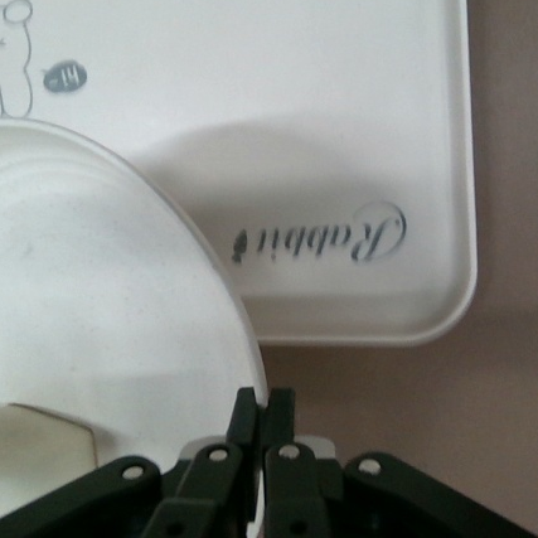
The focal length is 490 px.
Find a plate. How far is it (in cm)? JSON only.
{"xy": [56, 289], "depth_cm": 18.9}
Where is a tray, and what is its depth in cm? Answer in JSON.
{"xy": [279, 77], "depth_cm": 21.9}
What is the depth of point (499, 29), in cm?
19.9
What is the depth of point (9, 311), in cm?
19.8
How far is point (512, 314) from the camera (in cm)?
21.4
